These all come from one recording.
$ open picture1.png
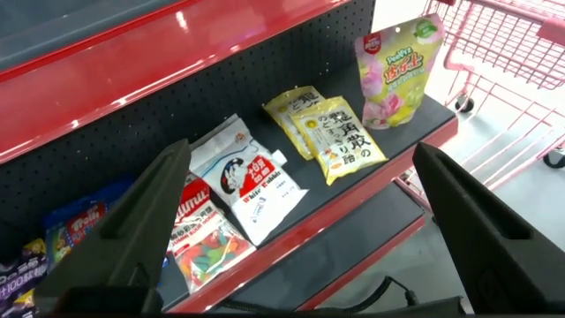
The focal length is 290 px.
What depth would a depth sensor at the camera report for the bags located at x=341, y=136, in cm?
about 59.2 centimetres
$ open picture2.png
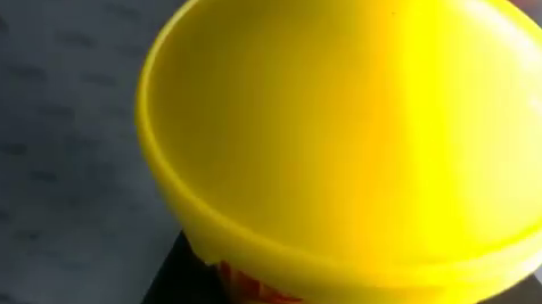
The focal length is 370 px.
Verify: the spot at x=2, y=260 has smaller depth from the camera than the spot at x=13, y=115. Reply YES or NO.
NO
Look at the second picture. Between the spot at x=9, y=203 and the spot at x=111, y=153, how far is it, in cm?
about 5.7 centimetres
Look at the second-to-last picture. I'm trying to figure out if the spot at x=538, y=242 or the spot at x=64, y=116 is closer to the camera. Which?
the spot at x=538, y=242
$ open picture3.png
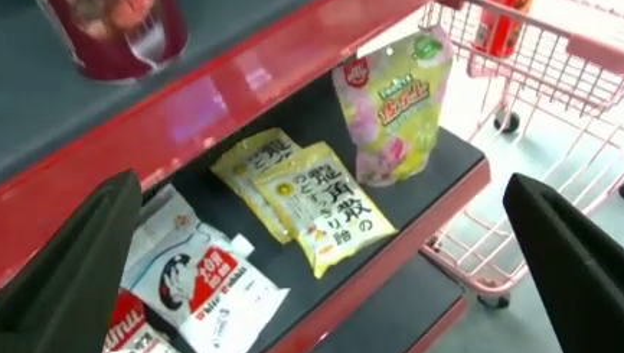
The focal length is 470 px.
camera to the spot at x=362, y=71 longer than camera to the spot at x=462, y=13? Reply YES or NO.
NO
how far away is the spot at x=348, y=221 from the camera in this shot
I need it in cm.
about 65.3 centimetres
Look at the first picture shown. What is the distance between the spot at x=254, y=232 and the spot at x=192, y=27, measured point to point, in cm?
about 39.0 centimetres
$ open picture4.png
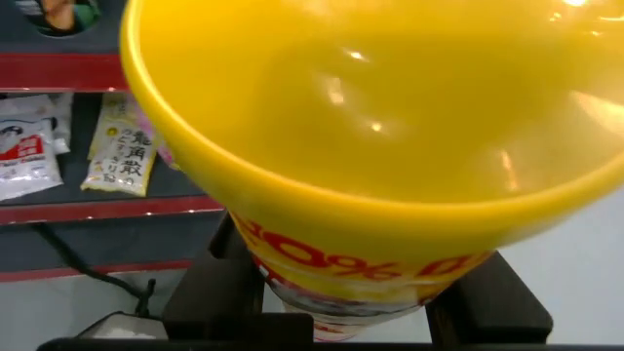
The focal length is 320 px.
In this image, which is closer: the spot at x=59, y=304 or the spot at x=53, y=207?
the spot at x=53, y=207
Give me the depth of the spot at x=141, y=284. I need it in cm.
about 106.9 centimetres
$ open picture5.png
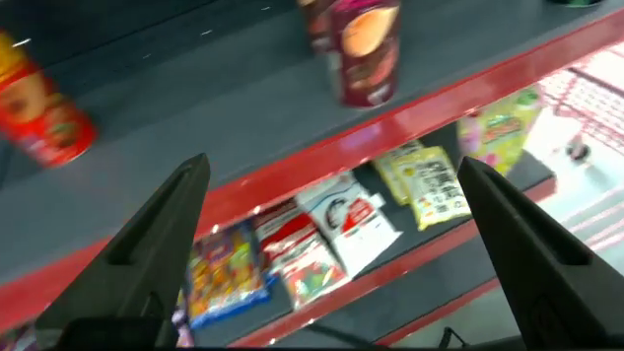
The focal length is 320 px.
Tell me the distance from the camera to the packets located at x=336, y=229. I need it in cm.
about 67.8 centimetres
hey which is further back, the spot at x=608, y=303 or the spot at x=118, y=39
the spot at x=118, y=39
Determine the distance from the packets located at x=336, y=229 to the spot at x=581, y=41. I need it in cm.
about 48.0 centimetres
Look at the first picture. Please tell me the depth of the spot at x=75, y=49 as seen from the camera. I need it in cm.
about 16.0 centimetres
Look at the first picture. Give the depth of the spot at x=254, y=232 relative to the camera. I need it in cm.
about 51.2 centimetres
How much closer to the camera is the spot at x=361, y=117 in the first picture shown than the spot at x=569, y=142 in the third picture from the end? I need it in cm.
73.9 centimetres
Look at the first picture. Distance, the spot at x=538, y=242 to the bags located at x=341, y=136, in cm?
about 52.3 centimetres
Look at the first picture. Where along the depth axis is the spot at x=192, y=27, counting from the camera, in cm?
about 17.9 centimetres
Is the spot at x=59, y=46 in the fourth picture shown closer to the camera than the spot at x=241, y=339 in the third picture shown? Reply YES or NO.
YES
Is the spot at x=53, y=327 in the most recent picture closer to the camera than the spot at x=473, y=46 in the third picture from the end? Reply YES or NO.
YES
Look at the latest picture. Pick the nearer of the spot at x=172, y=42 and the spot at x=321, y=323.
the spot at x=172, y=42
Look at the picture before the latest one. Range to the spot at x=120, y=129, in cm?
about 72.2 centimetres
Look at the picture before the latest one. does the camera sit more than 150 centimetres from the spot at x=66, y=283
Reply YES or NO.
NO
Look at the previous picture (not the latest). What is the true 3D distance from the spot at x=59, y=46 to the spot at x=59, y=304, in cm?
about 104.0 centimetres
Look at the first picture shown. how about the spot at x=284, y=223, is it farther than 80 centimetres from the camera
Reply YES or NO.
NO
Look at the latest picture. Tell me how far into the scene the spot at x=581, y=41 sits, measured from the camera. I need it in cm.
about 37.1 centimetres
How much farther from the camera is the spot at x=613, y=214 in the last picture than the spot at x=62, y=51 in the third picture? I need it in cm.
84.6 centimetres
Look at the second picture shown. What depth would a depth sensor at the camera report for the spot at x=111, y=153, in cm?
about 23.7 centimetres
